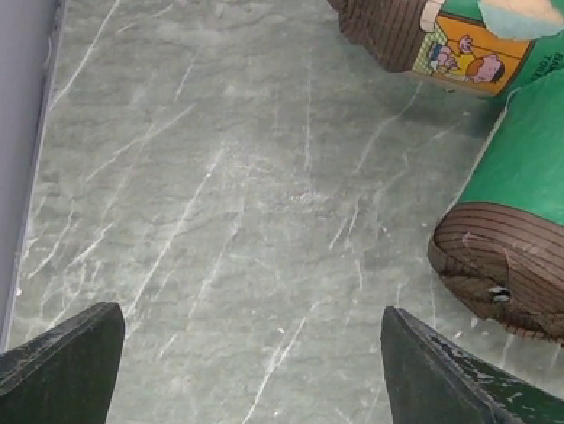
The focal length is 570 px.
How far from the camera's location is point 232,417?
35.8 cm

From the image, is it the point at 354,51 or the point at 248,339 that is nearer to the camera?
the point at 248,339

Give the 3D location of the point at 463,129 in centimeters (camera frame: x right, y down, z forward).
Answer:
(12.4, -5.6, 39.6)

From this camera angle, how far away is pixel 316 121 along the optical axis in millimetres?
400

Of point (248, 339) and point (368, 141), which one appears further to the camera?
point (368, 141)

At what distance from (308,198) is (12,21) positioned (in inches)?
9.20

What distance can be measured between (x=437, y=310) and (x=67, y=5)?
344 millimetres

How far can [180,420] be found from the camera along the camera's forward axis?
1.176ft

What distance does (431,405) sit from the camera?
0.351 feet

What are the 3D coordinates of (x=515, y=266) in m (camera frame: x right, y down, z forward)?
(0.113, 0.027, 0.275)

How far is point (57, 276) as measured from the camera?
382 mm

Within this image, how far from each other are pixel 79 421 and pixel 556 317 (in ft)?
0.823

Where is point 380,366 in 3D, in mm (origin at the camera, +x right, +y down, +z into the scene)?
(64, 100, 362)

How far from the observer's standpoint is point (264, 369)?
1.193 feet

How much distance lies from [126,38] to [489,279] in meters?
0.300

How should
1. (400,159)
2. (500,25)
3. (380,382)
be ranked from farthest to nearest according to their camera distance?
(400,159), (380,382), (500,25)

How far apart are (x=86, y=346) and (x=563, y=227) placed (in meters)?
0.237

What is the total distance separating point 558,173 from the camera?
28.6 centimetres

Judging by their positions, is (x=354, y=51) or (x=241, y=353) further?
(x=354, y=51)

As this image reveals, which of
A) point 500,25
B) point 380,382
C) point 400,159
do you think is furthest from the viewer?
point 400,159

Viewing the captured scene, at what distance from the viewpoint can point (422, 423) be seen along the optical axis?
11.1 cm

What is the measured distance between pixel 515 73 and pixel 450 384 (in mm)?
279

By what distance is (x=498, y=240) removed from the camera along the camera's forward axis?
283 millimetres
